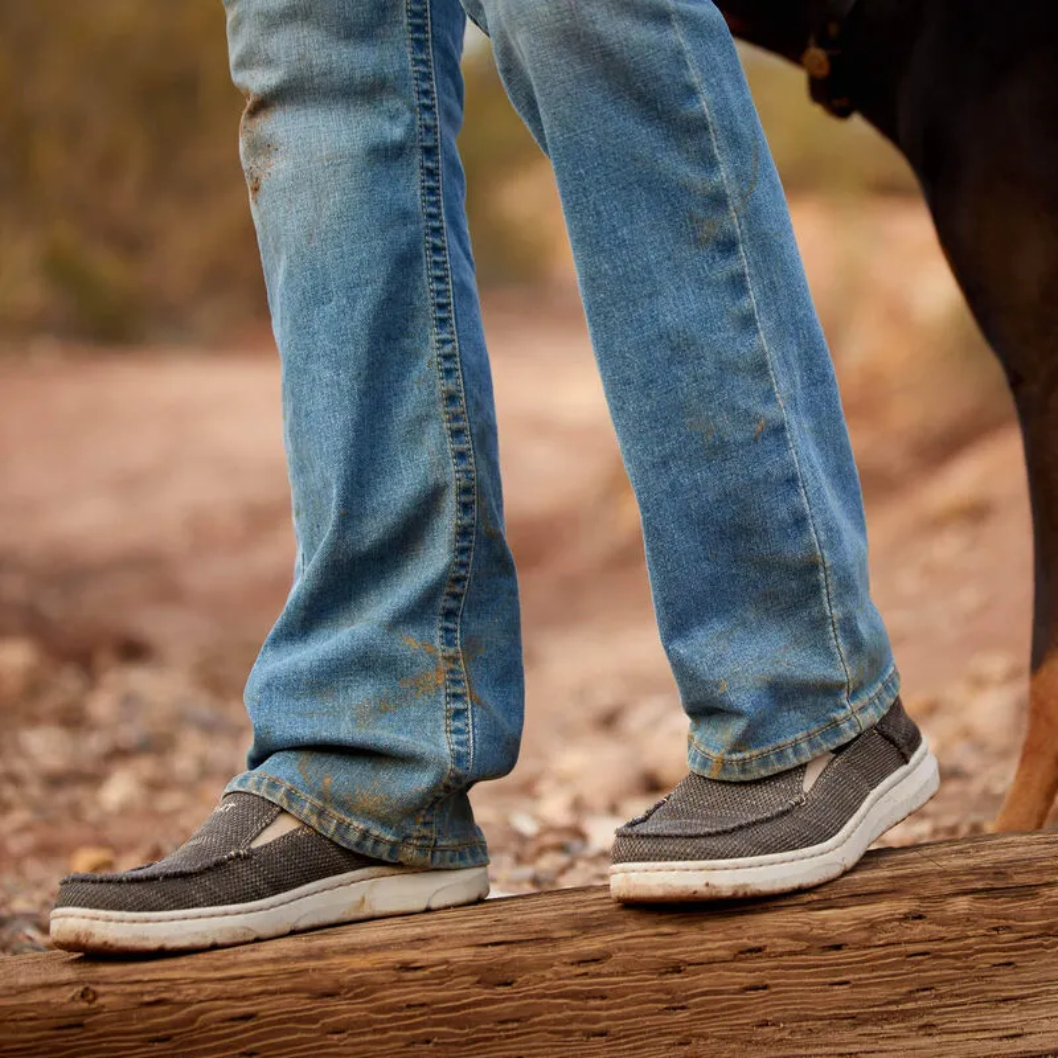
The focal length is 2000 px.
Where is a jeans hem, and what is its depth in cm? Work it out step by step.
Pixel: (359, 829)
Opposite edges: (229, 784), (483, 864)
Apparent span = sqrt((483 - 229)^2 + (864 - 784)^2) = 266 px
Real span: about 17.9 cm
Depth = focal length * real span / apparent span = 2000 * 17.9 / 266 = 134.6 cm
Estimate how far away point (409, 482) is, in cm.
134.8
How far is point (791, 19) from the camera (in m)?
1.644
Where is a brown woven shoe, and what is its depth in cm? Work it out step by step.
Pixel: (776, 821)
Opposite edges: (610, 882), (935, 763)
Apparent span = sqrt((935 - 610)^2 + (882 - 763)^2) = 346 px
Real span: about 22.2 cm
Depth = focal length * real span / apparent span = 2000 * 22.2 / 346 = 128.3 cm
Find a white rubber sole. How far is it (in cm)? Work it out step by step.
Pixel: (270, 910)
Opposite edges: (52, 942), (484, 882)
Apparent span = sqrt((484 - 52)^2 + (942 - 882)^2) = 436 px
Real span: about 28.8 cm
Depth = focal length * real span / apparent span = 2000 * 28.8 / 436 = 132.1 cm
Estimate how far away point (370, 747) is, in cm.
133.7
